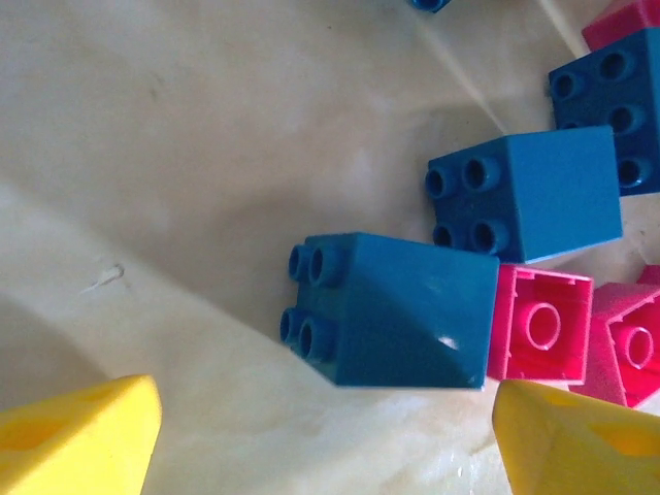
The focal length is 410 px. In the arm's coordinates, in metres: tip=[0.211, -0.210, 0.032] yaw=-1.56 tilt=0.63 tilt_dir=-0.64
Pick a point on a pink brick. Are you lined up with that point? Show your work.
Pink brick: pixel (539, 337)
Going straight down, the gripper lands at: (299, 378)
Error right in the image: about 0.065 m
Error up in the image: about 0.010 m
Image right, in the arm's axes = (cos(yaw), sin(yaw)) = (cos(-1.56), sin(-1.56)) = (0.011, -1.000)
Image up, in the arm's axes = (-sin(yaw), cos(yaw)) = (1.000, 0.011)
Move = error right * image right + error up * image up = 0.065 * (0.011, -1.000) + 0.010 * (1.000, 0.011) = (0.011, -0.065) m
Target = tip + move = (0.211, -0.210) + (0.011, -0.065) = (0.222, -0.275) m
Length of the move = sqrt(0.011^2 + (-0.065)^2) = 0.066 m
Lined up (within 0.02 m)? 0.066 >= 0.02, so no
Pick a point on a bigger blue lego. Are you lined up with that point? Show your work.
Bigger blue lego: pixel (611, 87)
Going straight down, the gripper lands at: (299, 378)
Error right in the image: about 0.092 m
Error up in the image: about 0.087 m
Image right, in the arm's axes = (cos(yaw), sin(yaw)) = (cos(-1.56), sin(-1.56)) = (0.011, -1.000)
Image up, in the arm's axes = (-sin(yaw), cos(yaw)) = (1.000, 0.011)
Move = error right * image right + error up * image up = 0.092 * (0.011, -1.000) + 0.087 * (1.000, 0.011) = (0.088, -0.091) m
Target = tip + move = (0.211, -0.210) + (0.088, -0.091) = (0.299, -0.301) m
Length of the move = sqrt(0.088^2 + (-0.091)^2) = 0.127 m
Lined up (within 0.02 m)? 0.127 >= 0.02, so no
